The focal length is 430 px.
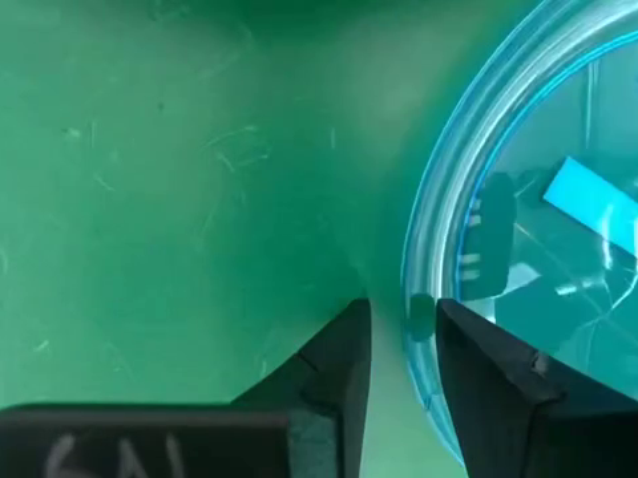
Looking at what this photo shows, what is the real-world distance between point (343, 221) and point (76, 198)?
5.8 centimetres

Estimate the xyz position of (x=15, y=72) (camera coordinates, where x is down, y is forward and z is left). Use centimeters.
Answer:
(-3.3, 9.0, 5.9)

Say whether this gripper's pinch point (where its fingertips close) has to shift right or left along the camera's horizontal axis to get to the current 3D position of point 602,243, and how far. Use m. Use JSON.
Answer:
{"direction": "right", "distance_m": 0.056}

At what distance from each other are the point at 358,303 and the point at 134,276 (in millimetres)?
52

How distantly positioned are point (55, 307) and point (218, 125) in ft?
0.182

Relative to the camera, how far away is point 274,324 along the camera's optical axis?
0.109 metres

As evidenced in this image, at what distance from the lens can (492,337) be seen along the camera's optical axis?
0.078 metres

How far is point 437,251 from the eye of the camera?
108 millimetres

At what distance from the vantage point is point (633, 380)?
12.0 centimetres

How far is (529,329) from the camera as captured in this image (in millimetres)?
115

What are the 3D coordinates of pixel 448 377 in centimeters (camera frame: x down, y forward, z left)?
(3.0, 9.1, -2.8)

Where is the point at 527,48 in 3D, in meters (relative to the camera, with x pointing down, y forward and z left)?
(-0.045, 0.098, -0.049)

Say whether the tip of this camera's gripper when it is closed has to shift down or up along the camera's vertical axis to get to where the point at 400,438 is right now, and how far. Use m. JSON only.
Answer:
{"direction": "down", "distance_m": 0.038}

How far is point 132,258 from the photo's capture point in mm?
102

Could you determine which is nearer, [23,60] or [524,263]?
[23,60]

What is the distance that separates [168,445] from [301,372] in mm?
32

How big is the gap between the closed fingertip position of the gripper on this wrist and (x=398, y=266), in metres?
0.012

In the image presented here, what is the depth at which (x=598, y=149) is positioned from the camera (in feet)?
0.343

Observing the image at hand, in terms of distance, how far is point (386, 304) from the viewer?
0.110 m

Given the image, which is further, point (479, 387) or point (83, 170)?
point (83, 170)

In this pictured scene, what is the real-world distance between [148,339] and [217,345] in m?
0.016

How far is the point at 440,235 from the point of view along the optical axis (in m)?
0.107

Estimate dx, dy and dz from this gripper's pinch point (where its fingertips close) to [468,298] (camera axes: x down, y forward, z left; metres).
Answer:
(-0.003, 0.004, -0.019)

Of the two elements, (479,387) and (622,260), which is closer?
(479,387)

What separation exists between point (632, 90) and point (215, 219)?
0.108 m
